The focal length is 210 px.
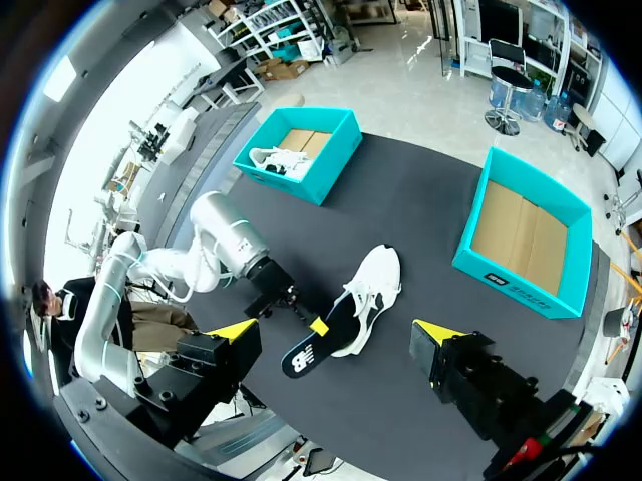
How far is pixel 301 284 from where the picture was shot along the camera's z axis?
1.960ft

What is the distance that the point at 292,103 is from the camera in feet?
4.68

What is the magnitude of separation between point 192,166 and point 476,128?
231.5 cm

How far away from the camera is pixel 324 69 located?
2.35 m

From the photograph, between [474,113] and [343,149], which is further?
[474,113]

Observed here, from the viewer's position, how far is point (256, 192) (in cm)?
77.5

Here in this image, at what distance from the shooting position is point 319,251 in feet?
2.00

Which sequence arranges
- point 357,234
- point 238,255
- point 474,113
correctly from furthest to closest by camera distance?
point 474,113 → point 357,234 → point 238,255

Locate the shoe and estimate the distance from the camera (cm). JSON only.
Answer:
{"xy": [377, 275], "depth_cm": 47.0}

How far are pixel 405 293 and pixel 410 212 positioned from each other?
0.712ft

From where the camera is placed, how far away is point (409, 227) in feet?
1.77

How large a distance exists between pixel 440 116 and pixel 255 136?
169.3cm

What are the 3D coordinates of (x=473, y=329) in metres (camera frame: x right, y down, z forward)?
(0.336, 0.203, 0.410)

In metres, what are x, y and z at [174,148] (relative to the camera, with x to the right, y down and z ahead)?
(-1.401, -0.843, 1.262)

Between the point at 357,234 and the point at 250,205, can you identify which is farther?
the point at 250,205

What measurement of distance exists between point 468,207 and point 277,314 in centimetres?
63.4

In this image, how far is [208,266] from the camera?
1.270ft

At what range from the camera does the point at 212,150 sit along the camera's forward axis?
108.0 centimetres
